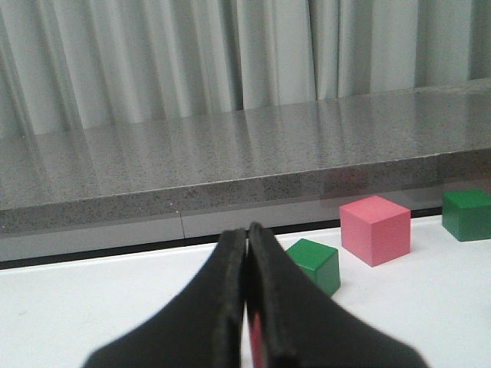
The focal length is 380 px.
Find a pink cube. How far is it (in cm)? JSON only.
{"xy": [376, 224], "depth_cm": 44.7}
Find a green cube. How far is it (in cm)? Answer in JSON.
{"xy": [317, 260], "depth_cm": 40.5}
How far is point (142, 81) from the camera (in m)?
1.127
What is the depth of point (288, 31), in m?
1.089
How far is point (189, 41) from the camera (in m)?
1.109
